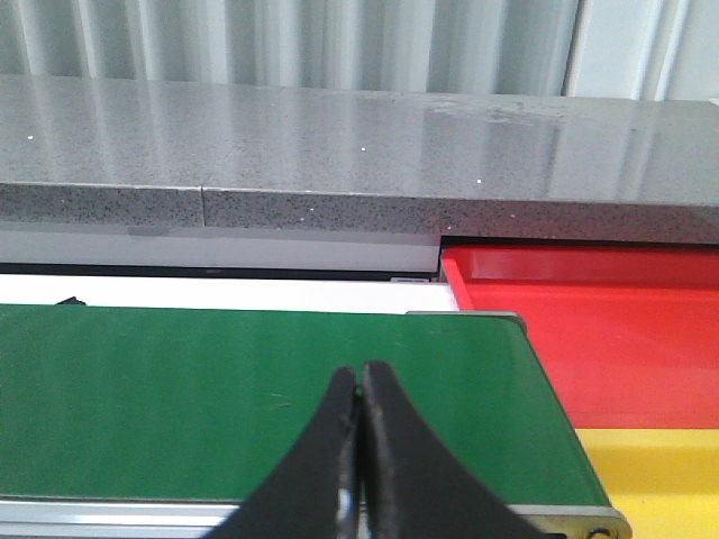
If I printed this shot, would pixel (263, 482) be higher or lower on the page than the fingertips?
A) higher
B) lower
B) lower
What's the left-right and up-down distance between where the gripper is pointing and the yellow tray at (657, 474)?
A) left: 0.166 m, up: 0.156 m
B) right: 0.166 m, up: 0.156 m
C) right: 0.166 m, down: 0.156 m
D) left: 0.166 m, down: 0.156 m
C) right: 0.166 m, down: 0.156 m
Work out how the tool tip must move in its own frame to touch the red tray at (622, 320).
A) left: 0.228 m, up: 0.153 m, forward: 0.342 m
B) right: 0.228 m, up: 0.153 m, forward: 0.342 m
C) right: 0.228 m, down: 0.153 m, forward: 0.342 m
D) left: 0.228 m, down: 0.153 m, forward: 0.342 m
C) right: 0.228 m, down: 0.153 m, forward: 0.342 m
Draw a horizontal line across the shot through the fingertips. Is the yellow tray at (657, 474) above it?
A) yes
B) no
B) no
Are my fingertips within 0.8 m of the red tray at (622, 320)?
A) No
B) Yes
B) Yes
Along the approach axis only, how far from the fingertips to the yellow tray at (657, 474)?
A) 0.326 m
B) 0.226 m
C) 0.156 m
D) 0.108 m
C) 0.156 m
